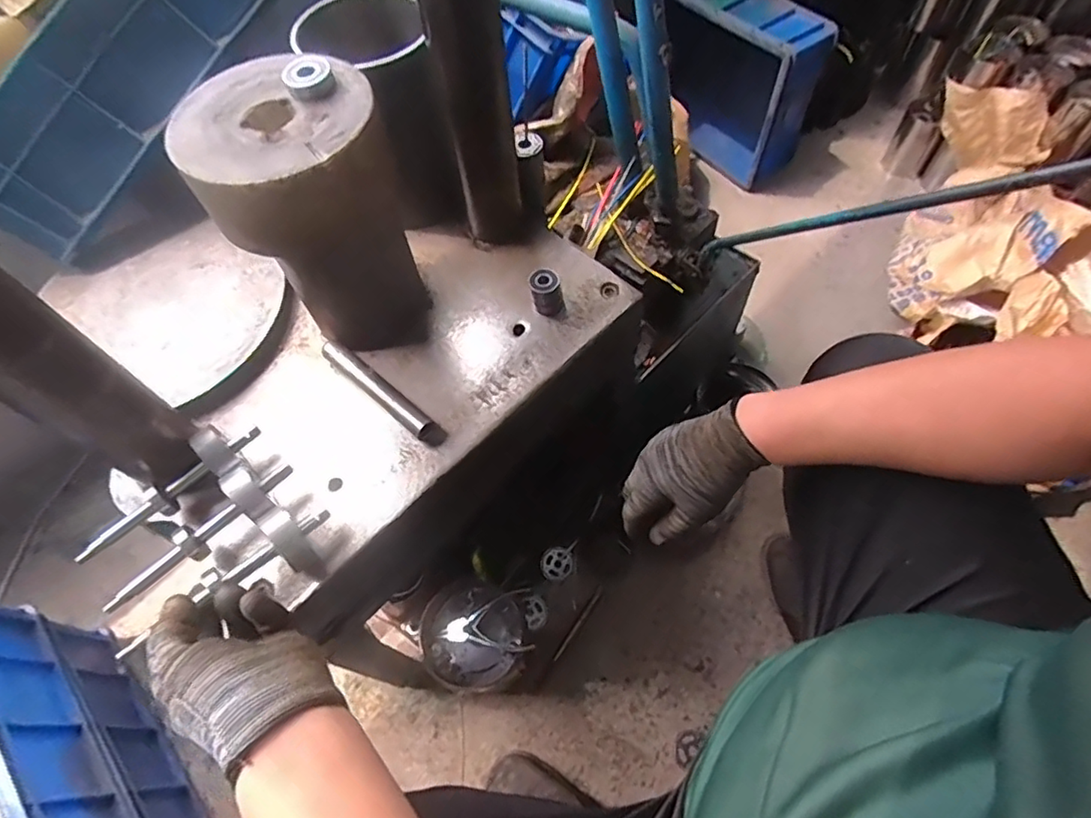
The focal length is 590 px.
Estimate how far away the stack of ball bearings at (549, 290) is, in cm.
58.8
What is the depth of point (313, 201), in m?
0.442
